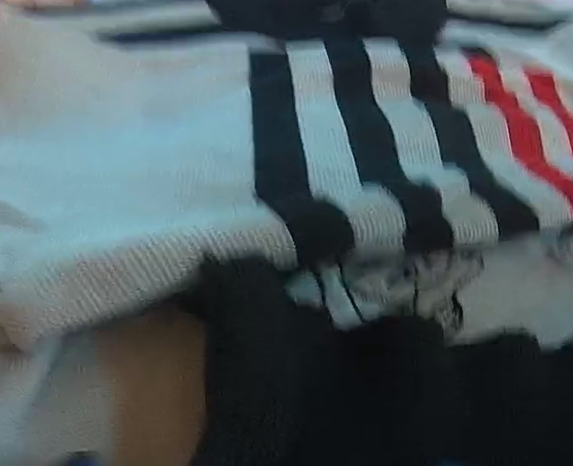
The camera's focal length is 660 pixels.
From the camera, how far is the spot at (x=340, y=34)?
About 34.0 cm.
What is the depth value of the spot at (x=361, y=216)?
About 19.2 cm.
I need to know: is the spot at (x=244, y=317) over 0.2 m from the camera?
No.
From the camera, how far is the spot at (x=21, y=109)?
About 24.2 cm.
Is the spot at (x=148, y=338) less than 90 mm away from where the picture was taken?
No.
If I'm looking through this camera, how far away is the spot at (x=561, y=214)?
About 23.3 cm.
